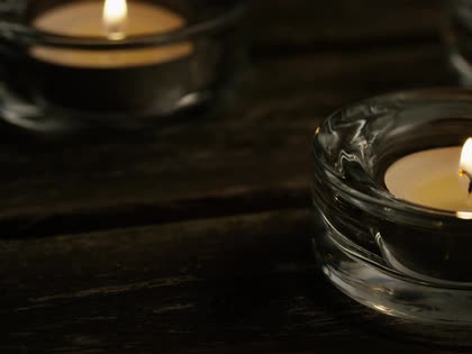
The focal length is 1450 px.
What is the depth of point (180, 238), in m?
0.34
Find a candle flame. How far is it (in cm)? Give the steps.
Pixel: (470, 164)
Edges: (469, 138), (471, 192)
Span in pixels = √((471 - 469)² + (192 - 138)²) = 54 px
True span ≈ 1.2 cm
Depth = focal length × true span / span in pixels = 1450 × 1.2 / 54 = 32.2 cm
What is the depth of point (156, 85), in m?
0.38
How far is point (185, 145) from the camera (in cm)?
38.2
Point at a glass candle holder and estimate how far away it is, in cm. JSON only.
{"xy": [464, 241], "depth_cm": 29.3}
